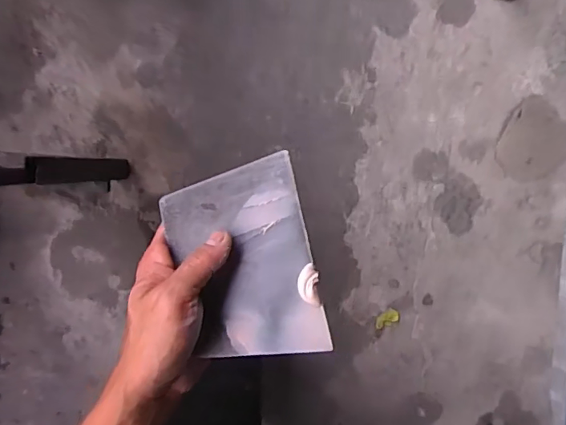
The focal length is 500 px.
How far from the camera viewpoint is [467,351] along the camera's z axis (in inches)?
53.02

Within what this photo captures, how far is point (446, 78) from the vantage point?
49.34 inches

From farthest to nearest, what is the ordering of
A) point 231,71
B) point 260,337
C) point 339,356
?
point 339,356, point 231,71, point 260,337

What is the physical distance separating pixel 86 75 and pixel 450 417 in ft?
4.220

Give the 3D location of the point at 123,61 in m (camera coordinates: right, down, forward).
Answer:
(-0.383, -0.364, 1.217)

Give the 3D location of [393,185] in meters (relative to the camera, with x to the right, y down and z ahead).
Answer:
(0.280, -0.068, 1.284)

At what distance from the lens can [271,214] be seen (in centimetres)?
36.2

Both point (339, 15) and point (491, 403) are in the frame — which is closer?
point (339, 15)

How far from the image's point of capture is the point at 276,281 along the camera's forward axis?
1.164 feet

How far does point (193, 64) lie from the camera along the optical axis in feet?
3.922

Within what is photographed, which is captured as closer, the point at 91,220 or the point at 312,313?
the point at 312,313

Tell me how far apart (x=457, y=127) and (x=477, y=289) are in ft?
1.401

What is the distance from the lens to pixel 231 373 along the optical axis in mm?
633

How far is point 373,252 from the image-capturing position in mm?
1304

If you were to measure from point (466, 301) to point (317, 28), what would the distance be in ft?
2.617

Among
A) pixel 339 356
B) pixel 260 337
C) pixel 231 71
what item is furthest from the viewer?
pixel 339 356

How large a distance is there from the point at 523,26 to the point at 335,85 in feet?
1.603

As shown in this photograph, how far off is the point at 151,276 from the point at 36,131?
1.068 metres

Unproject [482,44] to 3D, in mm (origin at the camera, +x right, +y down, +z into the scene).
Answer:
(488, -412, 1238)

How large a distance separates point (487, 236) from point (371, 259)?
0.310 metres

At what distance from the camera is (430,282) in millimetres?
1305

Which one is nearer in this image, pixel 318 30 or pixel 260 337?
pixel 260 337

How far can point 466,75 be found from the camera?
4.103 feet
